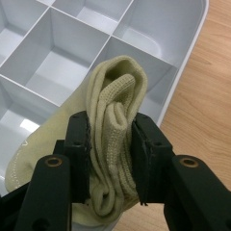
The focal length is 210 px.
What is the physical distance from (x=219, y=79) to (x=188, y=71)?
0.122 ft

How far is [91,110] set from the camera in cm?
9.3

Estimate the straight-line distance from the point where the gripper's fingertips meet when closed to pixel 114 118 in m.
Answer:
0.024

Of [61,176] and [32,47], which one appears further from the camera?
[32,47]

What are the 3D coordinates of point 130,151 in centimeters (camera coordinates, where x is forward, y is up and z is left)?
(9.6, -1.6, -0.6)

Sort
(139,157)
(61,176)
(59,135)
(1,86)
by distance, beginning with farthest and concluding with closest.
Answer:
(1,86) > (59,135) > (139,157) > (61,176)

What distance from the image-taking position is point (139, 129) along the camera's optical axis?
91 millimetres

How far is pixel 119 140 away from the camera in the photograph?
9.0 cm

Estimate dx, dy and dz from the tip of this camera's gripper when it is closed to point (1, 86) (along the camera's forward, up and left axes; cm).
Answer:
(5.1, 3.1, 8.9)

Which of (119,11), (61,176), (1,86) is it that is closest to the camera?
(61,176)

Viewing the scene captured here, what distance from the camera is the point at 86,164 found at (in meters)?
0.077

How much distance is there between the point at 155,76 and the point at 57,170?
162 mm

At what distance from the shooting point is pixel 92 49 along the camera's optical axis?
0.212 metres

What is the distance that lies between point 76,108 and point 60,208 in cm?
7.4

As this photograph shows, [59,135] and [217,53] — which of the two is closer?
[59,135]

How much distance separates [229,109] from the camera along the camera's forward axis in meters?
0.246

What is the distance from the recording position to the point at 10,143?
184 millimetres

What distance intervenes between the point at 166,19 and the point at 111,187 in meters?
0.203

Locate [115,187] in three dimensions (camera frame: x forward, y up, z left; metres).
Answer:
(0.092, -0.031, 0.000)

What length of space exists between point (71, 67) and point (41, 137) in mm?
122

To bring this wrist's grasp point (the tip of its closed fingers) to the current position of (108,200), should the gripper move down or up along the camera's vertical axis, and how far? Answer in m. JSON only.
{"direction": "down", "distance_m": 0.031}

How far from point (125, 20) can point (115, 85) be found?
0.523ft

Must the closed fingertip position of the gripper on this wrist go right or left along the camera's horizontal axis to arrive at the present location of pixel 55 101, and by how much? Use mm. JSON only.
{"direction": "left", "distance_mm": 57}

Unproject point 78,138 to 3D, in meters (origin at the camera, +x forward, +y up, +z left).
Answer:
(0.078, -0.009, 0.014)

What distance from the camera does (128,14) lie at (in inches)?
8.97

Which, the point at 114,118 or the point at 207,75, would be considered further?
the point at 207,75

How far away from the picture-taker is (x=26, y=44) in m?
0.175
